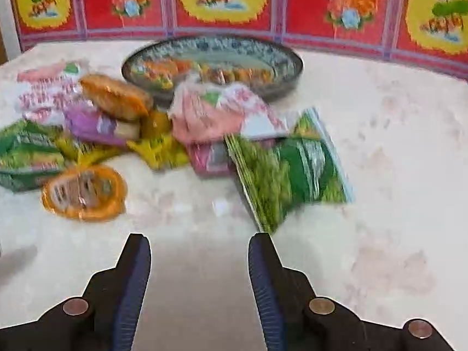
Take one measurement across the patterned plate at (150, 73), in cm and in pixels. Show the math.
Real span ≈ 17.2 cm
Opposite edges: (122, 72), (302, 65)
Apparent span = sqrt((302 - 122)^2 + (72 - 65)^2) = 180 px
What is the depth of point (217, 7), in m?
0.405
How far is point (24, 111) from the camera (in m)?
0.249
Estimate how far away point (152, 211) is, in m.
0.185
